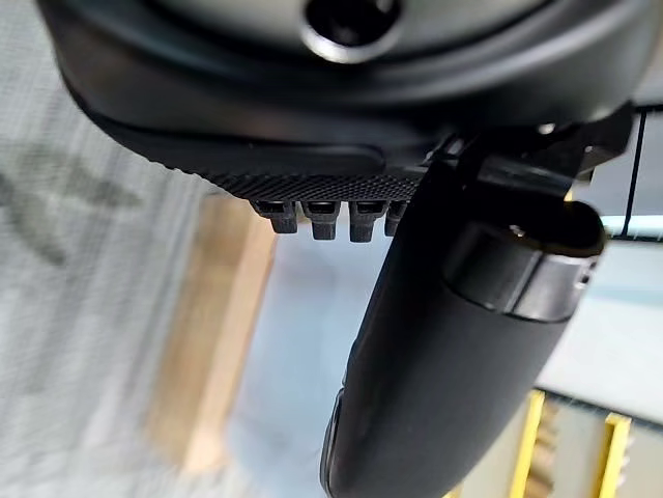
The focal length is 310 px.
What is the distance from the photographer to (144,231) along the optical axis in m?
0.593

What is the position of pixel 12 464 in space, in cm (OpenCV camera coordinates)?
(-54.3, 32.8, 49.1)

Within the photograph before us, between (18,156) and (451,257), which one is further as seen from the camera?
(18,156)

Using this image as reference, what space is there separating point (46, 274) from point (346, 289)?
1.581ft

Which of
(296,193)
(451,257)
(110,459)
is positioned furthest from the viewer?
(110,459)

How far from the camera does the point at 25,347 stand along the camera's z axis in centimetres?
48.7

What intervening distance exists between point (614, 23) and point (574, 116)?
0.039ft

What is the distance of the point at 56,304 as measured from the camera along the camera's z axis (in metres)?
0.510

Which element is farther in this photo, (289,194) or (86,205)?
(86,205)

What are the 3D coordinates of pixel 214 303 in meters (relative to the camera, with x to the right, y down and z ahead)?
(-0.227, 0.071, 0.539)

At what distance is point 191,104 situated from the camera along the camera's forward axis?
1.83 inches

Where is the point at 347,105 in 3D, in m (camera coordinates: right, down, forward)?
(0.000, -0.022, 0.044)

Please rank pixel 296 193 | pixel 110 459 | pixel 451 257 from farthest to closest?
pixel 110 459 > pixel 296 193 > pixel 451 257

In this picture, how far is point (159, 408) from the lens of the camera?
22.43 inches

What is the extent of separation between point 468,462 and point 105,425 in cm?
77.1

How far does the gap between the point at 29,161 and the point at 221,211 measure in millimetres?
272

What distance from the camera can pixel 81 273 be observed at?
0.530 m

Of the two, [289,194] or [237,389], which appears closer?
[289,194]

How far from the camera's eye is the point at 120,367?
0.599 m

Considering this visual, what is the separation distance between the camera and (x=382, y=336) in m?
0.055

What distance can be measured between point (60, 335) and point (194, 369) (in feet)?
0.742

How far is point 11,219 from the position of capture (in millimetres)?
453

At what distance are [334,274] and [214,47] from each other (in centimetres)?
40.7
